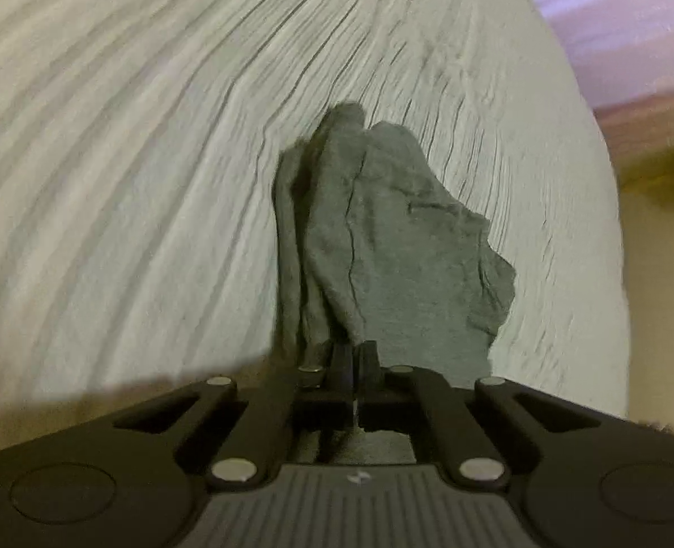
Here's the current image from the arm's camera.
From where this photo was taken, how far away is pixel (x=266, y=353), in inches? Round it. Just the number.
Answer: 7
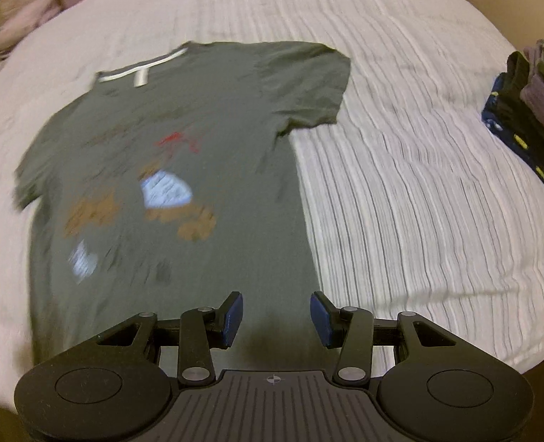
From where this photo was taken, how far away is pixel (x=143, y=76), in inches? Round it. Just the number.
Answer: 15
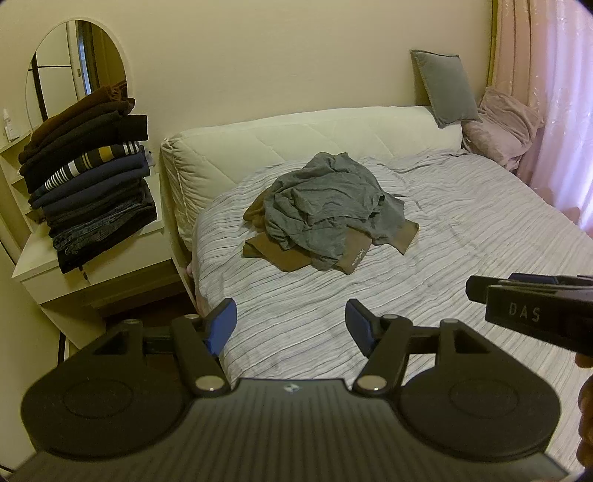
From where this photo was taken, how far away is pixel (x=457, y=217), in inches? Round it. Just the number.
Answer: 33
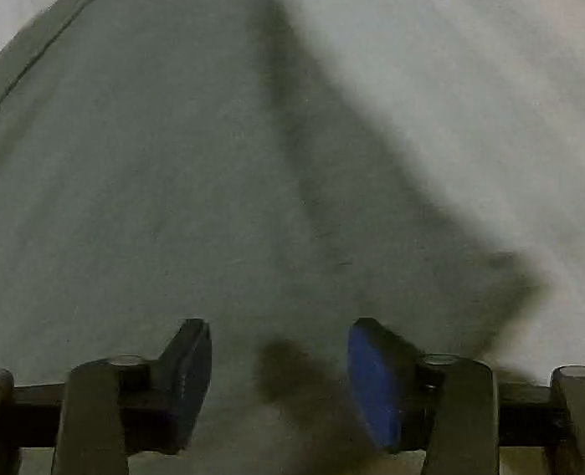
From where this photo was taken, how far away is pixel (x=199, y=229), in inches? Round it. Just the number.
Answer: 8
